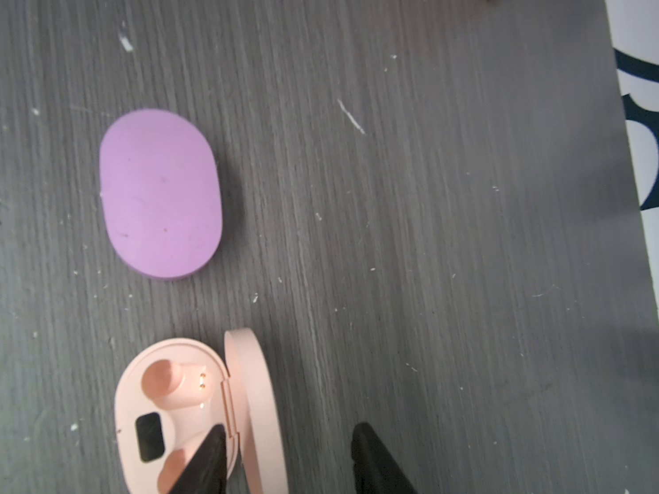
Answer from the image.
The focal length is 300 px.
> Which side of the frame should the arm head for if it wants to avoid the peach charging case at (177, 382): left or right?
Right.
> A vertical line starts at the photo's centre and slides sideways. To cross the peach charging case at (177, 382) before reaching a side edge, which way should it slide, right or left?
Left.
